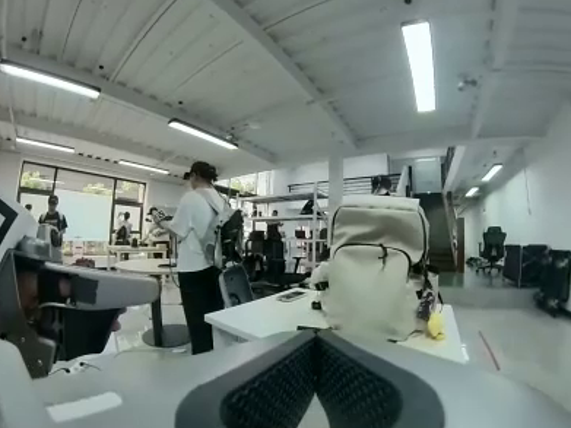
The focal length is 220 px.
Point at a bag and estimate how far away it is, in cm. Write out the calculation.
Position in the image: (380, 235)
Edge pixels: (330, 260), (425, 272)
Apparent size = √((425 − 330)² + (272 − 260)²) = 96 px
Actual size ≈ 28.7 cm
Distance from the camera = focal length × actual size ÷ apparent size = 220 × 28.7 ÷ 96 = 65.8 cm
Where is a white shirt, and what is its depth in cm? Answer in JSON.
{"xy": [200, 203], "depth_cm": 140.2}
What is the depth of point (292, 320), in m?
0.729
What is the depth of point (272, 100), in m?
2.725
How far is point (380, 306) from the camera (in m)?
0.574
